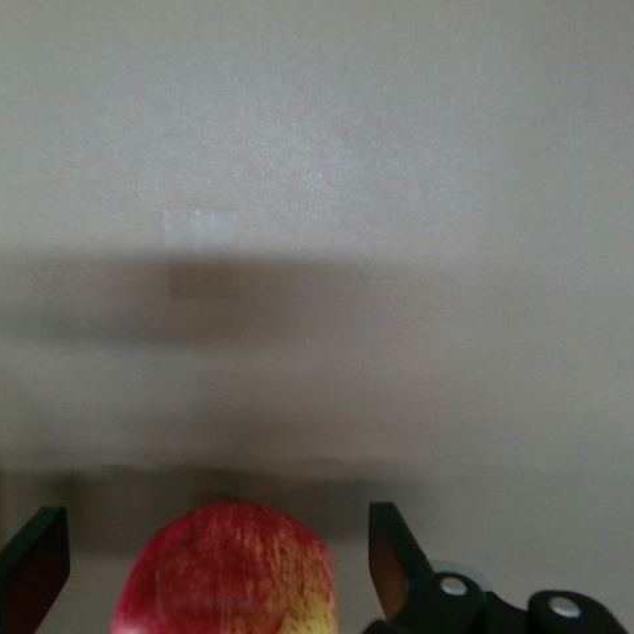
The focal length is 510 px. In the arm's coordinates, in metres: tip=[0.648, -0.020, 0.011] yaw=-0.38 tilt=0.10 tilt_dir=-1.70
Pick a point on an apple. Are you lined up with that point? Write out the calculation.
Apple: at (233, 567)
Where the gripper would land: (221, 516)
Gap right in the picture ≈ 0.004 m
Gap up in the picture ≈ -0.006 m
Picture right, in the arm's axes = (cos(yaw), sin(yaw)) = (cos(-0.38), sin(-0.38)) = (0.929, -0.371)
Picture up, in the arm's axes = (-sin(yaw), cos(yaw)) = (0.371, 0.929)
Move = gap right * picture right + gap up * picture up = 0.004 * (0.929, -0.371) + (-0.006) * (0.371, 0.929) = (0.001, -0.007) m
Target = tip + move = (0.648, -0.020) + (0.001, -0.007) = (0.649, -0.027) m
Distance to move = sqrt(0.001^2 + (-0.007)^2) = 0.007 m
Lined up (within 0.02 m)? 0.007 < 0.02, so yes
